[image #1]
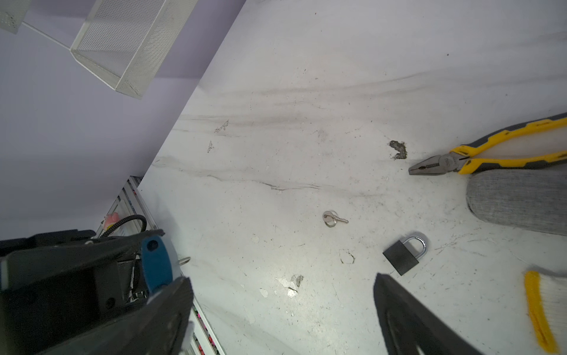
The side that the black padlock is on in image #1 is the right.
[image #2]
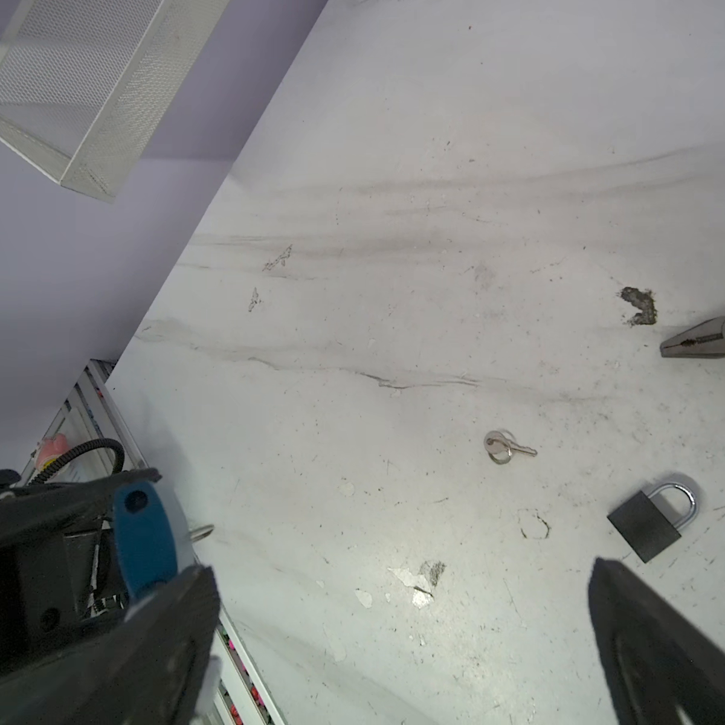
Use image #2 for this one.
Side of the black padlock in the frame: right.
